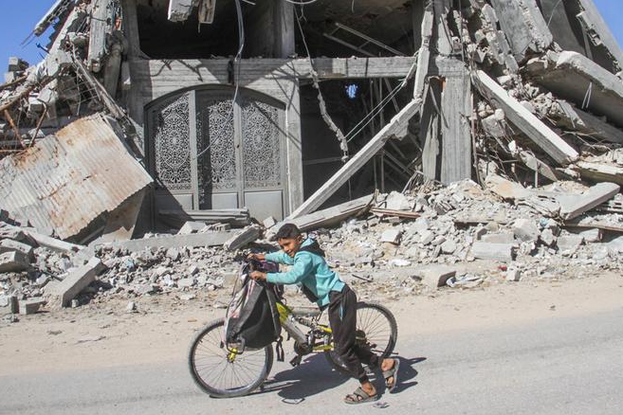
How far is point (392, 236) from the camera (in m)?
9.73
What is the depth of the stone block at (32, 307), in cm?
679.7
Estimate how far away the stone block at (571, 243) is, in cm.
927.3
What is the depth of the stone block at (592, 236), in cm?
949.6
